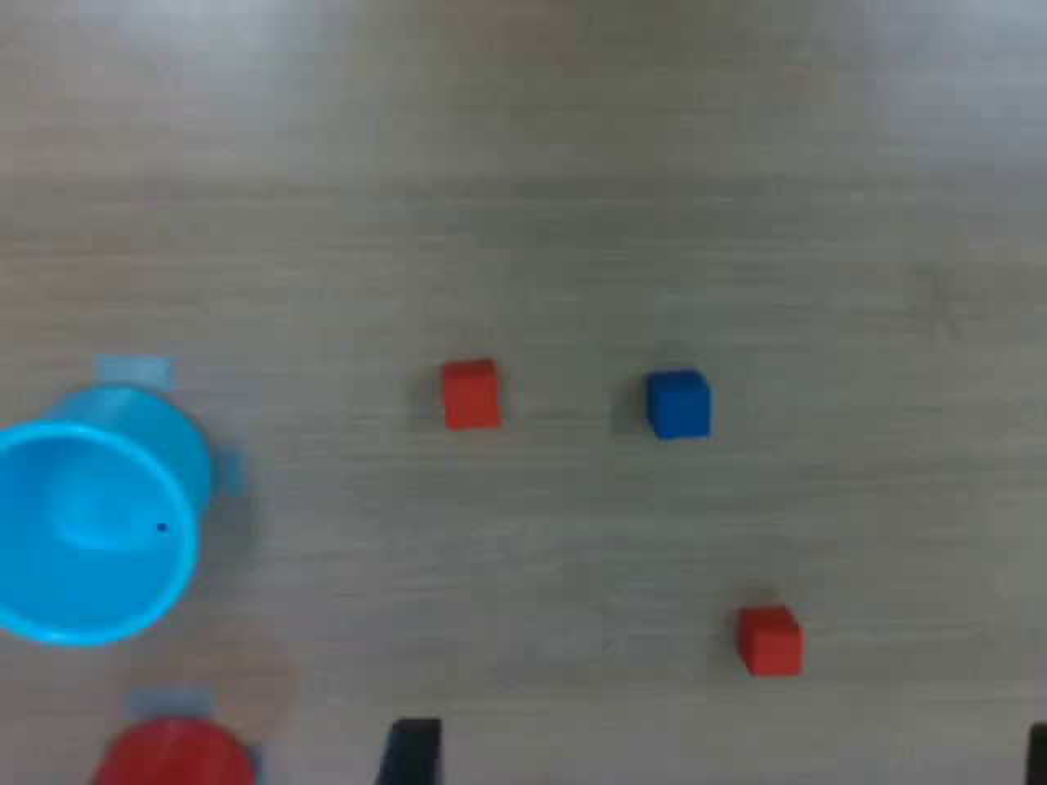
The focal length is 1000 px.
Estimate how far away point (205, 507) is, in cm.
45.8
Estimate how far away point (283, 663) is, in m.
0.513
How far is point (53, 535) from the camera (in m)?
0.466
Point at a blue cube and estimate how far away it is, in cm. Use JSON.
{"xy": [678, 393], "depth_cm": 46.0}
